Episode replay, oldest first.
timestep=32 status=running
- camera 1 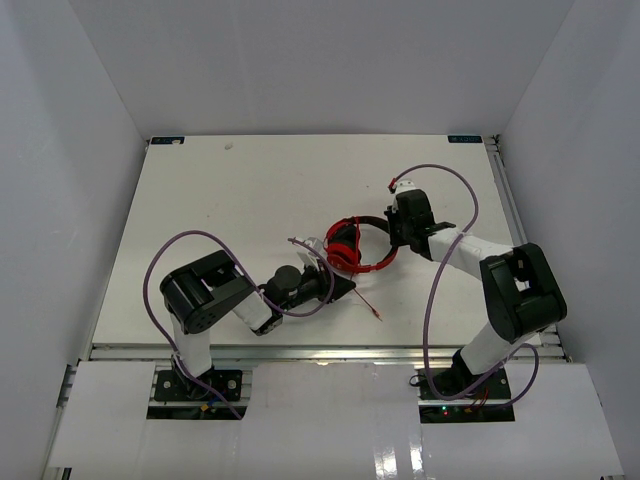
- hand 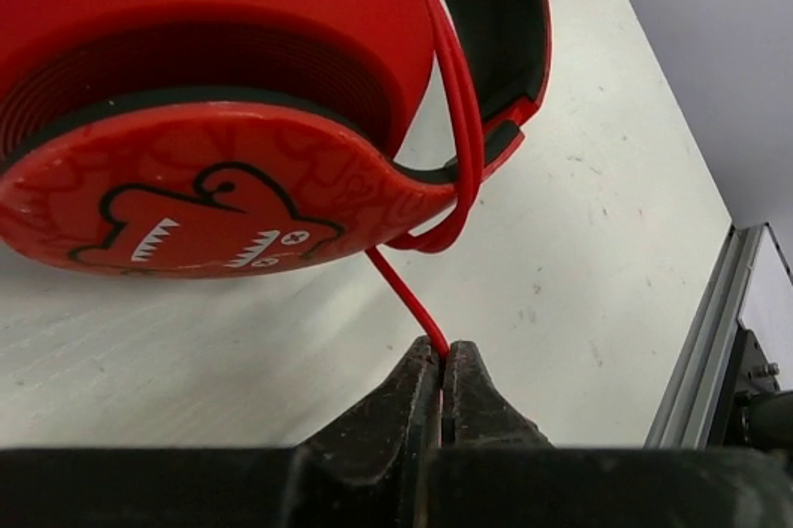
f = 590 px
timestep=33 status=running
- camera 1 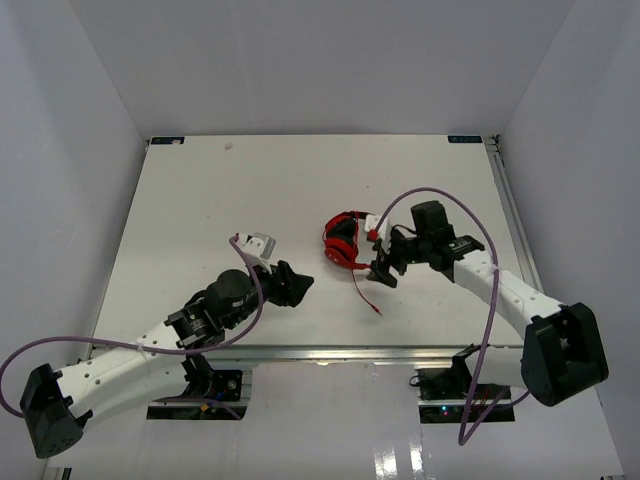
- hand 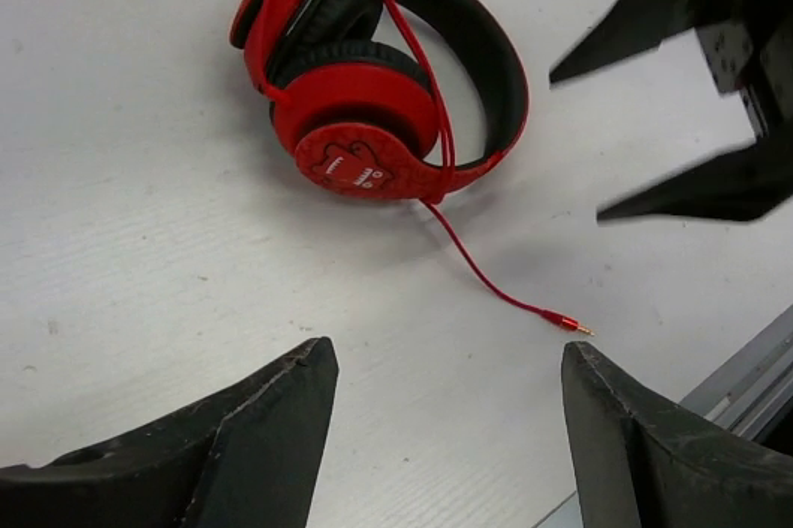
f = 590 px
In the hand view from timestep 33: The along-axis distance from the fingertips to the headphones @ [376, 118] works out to 16.5 centimetres.
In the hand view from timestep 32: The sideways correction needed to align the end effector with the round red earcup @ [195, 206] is 3.7 centimetres to the left.
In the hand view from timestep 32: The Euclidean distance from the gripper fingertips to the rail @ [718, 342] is 33.9 centimetres.
